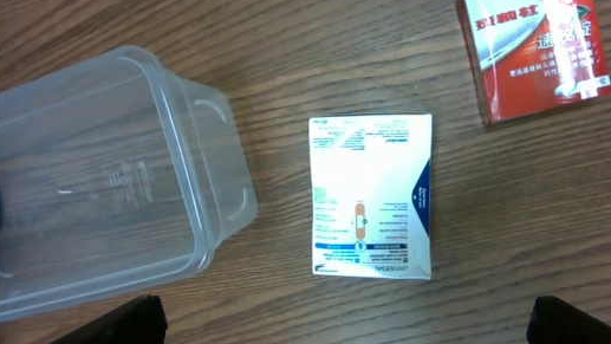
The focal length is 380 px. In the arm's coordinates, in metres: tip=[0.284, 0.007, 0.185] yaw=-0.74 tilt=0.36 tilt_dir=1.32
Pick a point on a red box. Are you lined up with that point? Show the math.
Red box: pixel (537, 39)
Spot straight below the gripper: (385, 203)
Error right in the picture ≈ 0.089 m
Error up in the picture ≈ 0.103 m
Picture right, in the arm's axes = (cos(yaw), sin(yaw)) = (cos(-0.74), sin(-0.74)) = (0.738, -0.674)
Picture up, in the arm's axes = (-sin(yaw), cos(yaw)) = (0.674, 0.738)
Move = error right × picture right + error up × picture up = 0.089 × (0.738, -0.674) + 0.103 × (0.674, 0.738) = (0.135, 0.016) m
Target = tip + move = (0.284, 0.007) + (0.135, 0.016) = (0.419, 0.023) m
Length of the move = √(0.135² + 0.016²) = 0.136 m
Lined up (within 0.02 m)? 0.136 ≥ 0.02, so no
